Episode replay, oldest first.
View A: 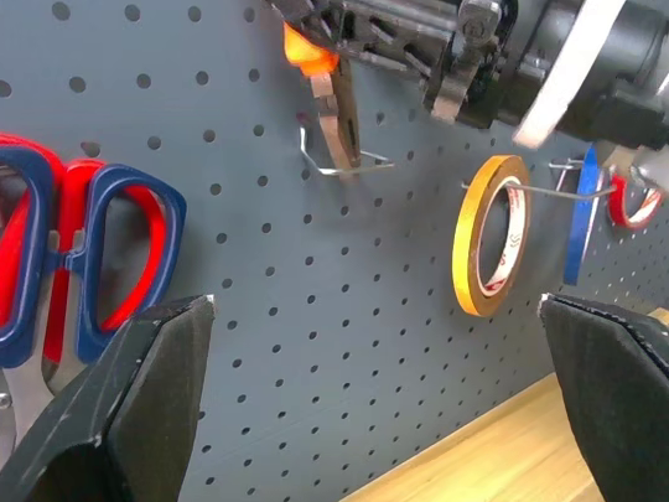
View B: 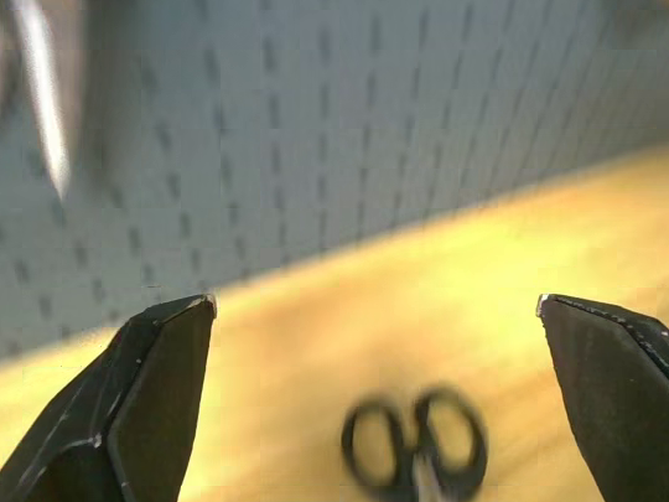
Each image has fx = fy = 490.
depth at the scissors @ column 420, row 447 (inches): 8.7
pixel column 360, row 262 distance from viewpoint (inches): 11.8
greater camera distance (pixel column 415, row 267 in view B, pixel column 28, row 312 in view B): pixel column 415, row 267 in view B
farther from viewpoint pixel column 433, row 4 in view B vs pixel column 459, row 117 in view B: pixel column 459, row 117 in view B
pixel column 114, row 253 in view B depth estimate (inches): 9.8
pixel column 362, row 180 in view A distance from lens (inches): 11.2
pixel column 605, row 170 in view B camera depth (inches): 14.6
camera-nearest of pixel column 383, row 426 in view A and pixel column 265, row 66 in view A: pixel column 265, row 66 in view A
